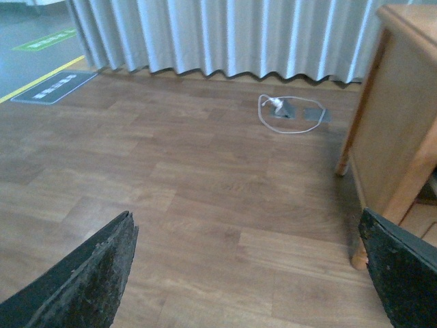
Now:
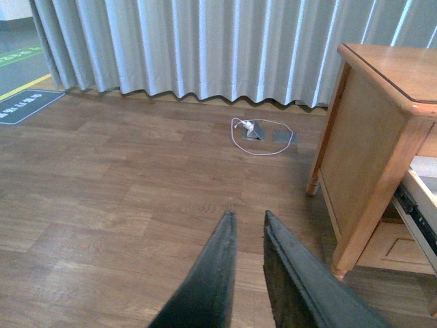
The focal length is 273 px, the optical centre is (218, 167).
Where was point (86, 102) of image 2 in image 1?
[116, 81]
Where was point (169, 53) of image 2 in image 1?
[197, 29]
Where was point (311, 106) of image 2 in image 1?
[346, 81]
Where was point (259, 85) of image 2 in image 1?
[290, 60]
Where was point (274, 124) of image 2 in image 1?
[305, 101]
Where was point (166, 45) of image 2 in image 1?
[194, 20]
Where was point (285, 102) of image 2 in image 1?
[317, 78]
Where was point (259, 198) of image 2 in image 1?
[285, 177]
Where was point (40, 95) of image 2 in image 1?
[75, 76]
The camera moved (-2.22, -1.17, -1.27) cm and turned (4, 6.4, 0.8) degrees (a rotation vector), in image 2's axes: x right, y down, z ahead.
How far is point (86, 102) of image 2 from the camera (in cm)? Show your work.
Same point in image 1: (116, 81)
Lens distortion: small
Corrected for the turn = (116, 81) rotated by (-4, -6.4, -0.8) degrees = (81, 100)
Shift in x = 81 - 86 = -5 px, too small to triangulate
Depth by eye: about 167.2 cm
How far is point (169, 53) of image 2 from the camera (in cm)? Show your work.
Same point in image 1: (197, 29)
Lens distortion: small
Corrected for the turn = (197, 29) rotated by (-4, -6.4, -0.8) degrees = (165, 51)
Shift in x = 165 - 169 = -4 px, too small to triangulate
Depth by eye: about 158.8 cm
